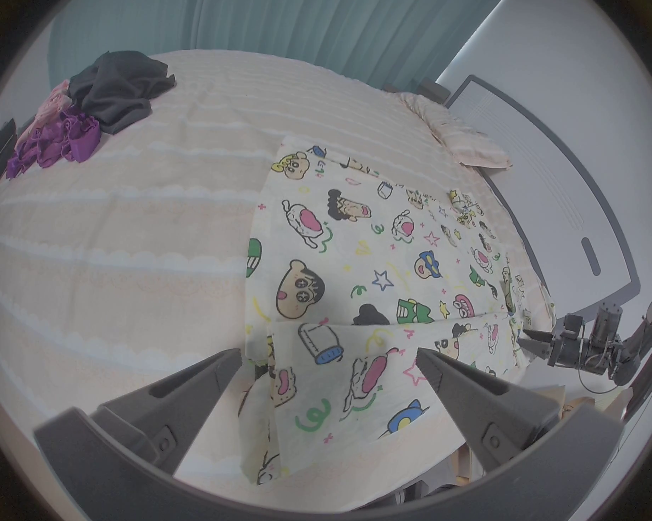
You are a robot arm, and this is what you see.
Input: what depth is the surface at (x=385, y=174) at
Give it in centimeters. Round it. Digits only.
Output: 30
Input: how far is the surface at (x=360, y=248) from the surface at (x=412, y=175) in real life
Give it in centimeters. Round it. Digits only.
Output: 26
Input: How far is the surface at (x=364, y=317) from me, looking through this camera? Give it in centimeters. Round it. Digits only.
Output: 16
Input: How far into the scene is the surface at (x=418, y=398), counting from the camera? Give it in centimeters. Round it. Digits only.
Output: 13
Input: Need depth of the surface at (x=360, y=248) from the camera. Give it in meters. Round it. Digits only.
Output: 0.20
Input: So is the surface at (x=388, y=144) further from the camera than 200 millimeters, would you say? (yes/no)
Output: Yes.
